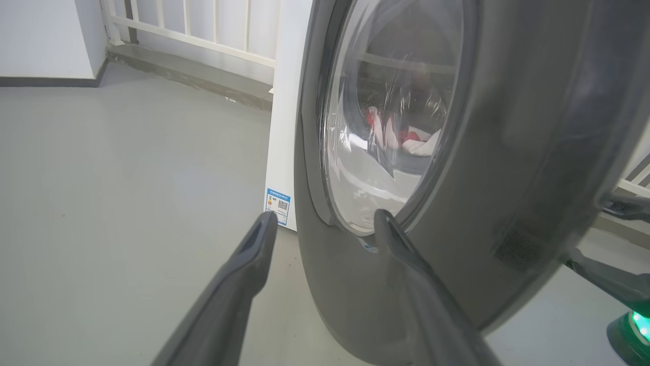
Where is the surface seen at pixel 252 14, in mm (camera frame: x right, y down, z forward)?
(-357, -891, 1179)

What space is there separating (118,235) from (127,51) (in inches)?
57.48

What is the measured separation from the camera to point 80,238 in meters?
0.579

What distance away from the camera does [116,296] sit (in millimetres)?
498

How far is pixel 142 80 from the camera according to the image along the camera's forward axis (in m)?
1.406

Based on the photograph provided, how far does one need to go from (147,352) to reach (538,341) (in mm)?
912

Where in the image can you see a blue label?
(279,205)

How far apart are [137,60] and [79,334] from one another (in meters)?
1.575

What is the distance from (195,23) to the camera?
1.297 m

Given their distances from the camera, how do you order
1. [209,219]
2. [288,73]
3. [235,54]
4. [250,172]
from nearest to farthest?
1. [288,73]
2. [209,219]
3. [250,172]
4. [235,54]

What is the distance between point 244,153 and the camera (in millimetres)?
1026

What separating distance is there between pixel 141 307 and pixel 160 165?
532mm

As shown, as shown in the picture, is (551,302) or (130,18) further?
(130,18)

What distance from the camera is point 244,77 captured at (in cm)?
146.2

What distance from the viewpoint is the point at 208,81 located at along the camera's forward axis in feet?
4.406

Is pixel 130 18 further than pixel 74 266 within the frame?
Yes

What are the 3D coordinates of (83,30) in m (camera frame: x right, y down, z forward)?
(-1.180, -0.810, 1.113)

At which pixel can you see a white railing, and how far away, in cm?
[215,26], 125.5 cm

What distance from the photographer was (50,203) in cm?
63.7
